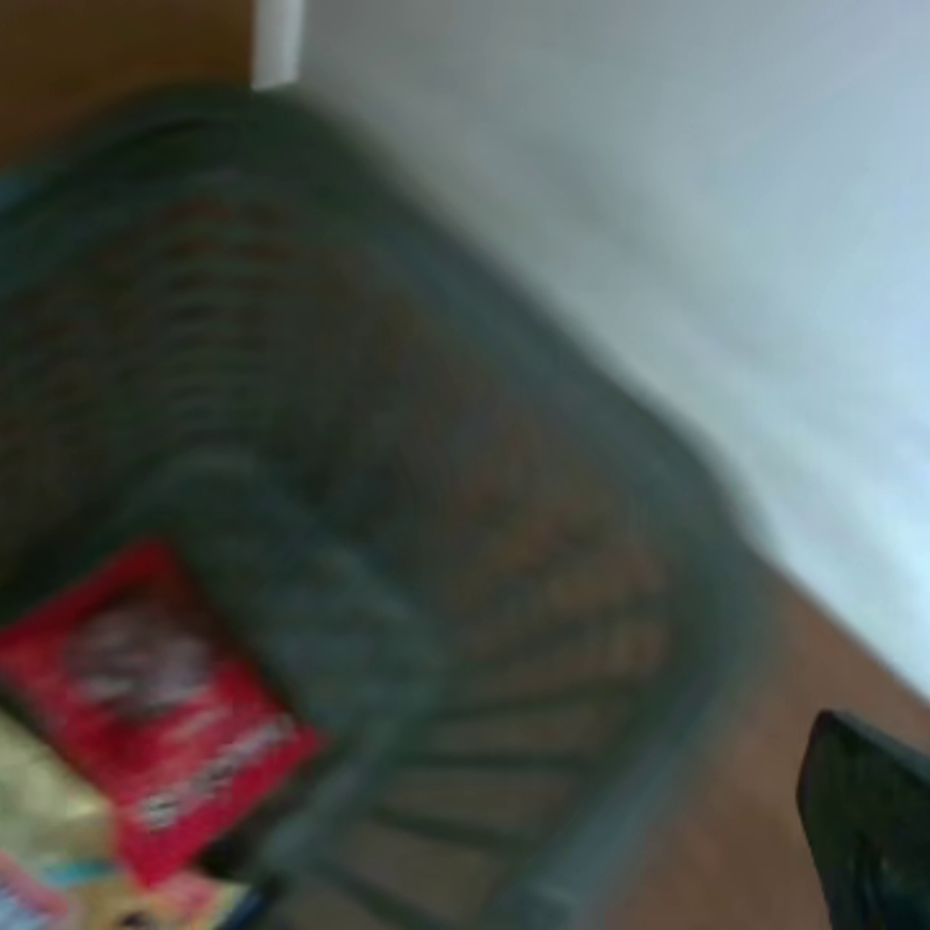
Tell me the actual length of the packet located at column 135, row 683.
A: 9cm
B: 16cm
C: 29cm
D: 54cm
B
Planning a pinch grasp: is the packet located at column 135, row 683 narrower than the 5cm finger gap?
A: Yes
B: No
B
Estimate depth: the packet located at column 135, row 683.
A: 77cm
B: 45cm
B
